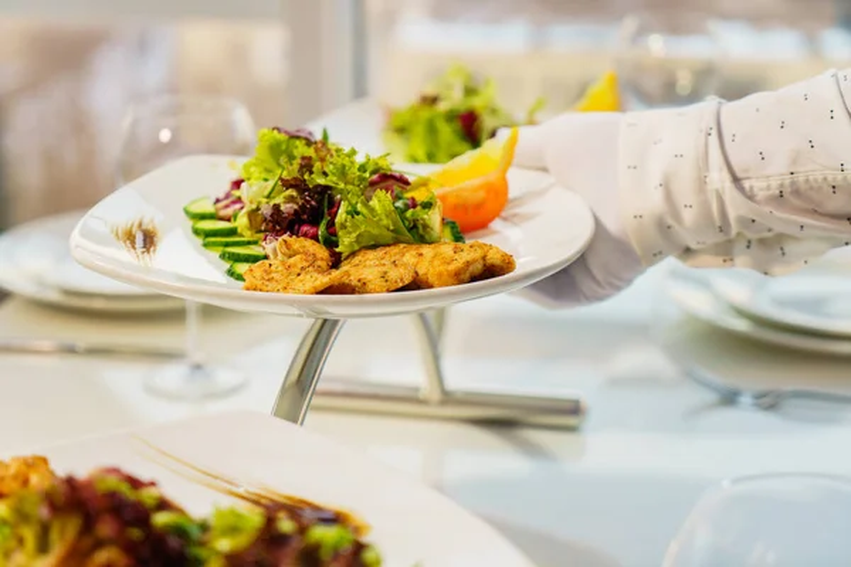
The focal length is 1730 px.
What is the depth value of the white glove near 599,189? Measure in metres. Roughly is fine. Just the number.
1.02
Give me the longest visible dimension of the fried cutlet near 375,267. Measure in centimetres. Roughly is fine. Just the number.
13
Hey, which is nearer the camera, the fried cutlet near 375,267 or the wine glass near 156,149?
fried cutlet
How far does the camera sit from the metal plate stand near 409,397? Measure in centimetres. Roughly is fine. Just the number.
109
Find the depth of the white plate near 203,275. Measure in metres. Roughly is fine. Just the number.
0.85
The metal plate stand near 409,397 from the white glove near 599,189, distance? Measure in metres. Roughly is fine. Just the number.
0.19
